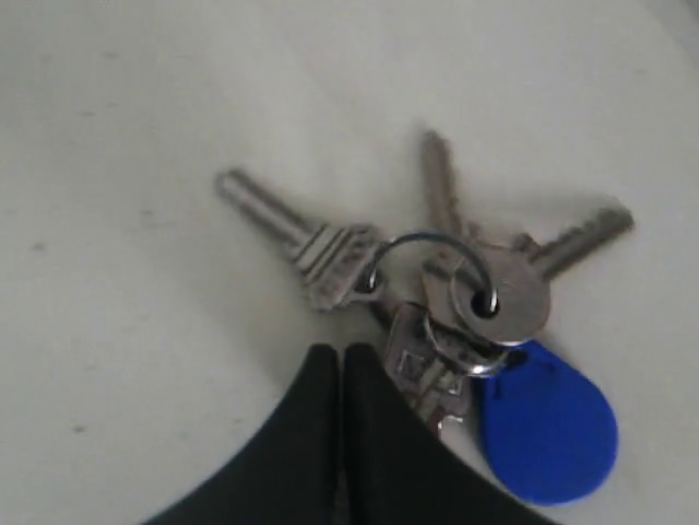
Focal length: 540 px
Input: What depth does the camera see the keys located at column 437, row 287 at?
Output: 125 mm
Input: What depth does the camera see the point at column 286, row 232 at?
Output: 136 mm
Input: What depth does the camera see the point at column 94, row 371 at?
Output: 129 mm
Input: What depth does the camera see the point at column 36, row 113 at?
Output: 141 mm
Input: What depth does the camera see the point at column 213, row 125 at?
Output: 142 mm
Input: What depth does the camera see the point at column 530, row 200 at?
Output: 139 mm
